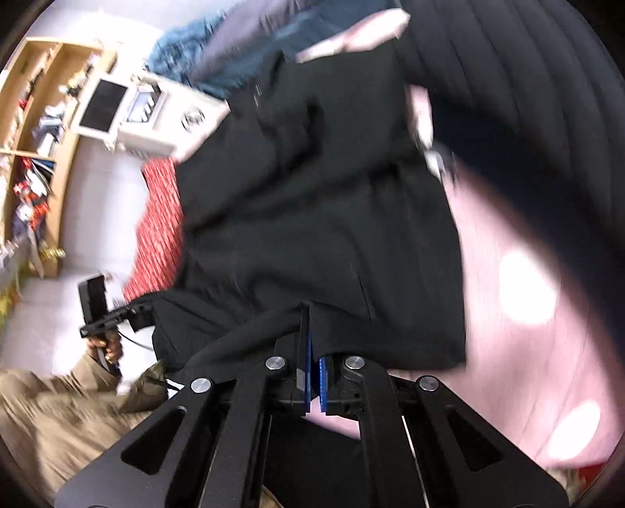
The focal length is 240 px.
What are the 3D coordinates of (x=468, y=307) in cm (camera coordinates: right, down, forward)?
(16.4, 5.6, 20.7)

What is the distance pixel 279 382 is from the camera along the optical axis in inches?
2.98

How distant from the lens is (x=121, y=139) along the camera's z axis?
87.3 centimetres

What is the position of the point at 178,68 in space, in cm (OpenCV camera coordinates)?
(-95.0, -131.9, 111.6)

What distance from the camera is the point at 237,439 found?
47 mm

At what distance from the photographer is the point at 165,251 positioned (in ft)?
1.93

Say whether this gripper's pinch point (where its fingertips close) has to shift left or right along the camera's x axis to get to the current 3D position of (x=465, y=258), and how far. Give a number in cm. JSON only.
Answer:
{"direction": "right", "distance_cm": 16.0}

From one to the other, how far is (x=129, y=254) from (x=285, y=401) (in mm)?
2002

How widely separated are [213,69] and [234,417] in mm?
1734

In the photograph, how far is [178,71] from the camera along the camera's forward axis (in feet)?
3.72

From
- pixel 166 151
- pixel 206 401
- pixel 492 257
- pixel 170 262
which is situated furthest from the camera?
pixel 166 151

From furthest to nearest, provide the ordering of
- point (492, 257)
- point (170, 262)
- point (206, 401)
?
1. point (170, 262)
2. point (492, 257)
3. point (206, 401)

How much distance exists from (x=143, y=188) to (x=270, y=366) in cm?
194.4

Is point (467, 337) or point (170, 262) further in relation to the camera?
point (170, 262)

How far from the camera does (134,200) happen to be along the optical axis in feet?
4.63

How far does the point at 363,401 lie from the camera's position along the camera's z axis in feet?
0.21

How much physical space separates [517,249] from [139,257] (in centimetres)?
89.7

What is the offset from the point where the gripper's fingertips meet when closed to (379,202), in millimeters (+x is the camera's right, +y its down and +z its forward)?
(73, -93, 124)

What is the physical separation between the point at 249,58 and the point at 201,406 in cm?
150.3

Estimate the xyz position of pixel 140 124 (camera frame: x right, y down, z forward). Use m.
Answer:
(-0.899, -0.677, 0.875)

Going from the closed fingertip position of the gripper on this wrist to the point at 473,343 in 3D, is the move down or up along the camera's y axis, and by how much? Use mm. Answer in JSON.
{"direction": "down", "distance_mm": 59}

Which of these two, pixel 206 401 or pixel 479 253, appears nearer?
pixel 206 401

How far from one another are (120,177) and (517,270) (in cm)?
201.1

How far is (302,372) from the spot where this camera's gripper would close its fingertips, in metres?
0.05

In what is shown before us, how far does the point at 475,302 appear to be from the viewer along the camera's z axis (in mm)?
204

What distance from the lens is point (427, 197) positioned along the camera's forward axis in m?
0.23

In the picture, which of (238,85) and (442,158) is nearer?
(442,158)
